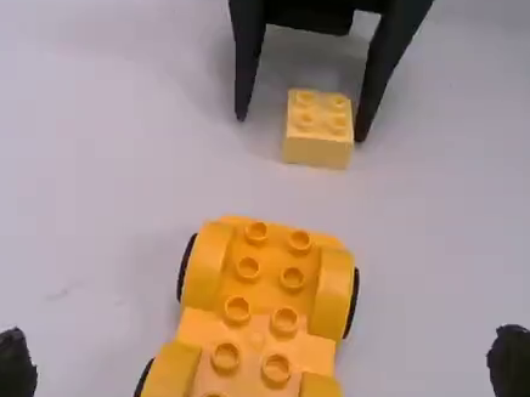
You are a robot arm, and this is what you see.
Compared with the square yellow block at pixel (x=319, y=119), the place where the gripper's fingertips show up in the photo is lower.
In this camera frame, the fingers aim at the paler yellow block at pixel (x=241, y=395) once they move down.
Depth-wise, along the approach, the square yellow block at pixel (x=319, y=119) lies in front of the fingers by 149 mm.
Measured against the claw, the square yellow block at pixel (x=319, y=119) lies right.
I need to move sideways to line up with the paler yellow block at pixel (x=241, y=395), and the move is 6 mm left.
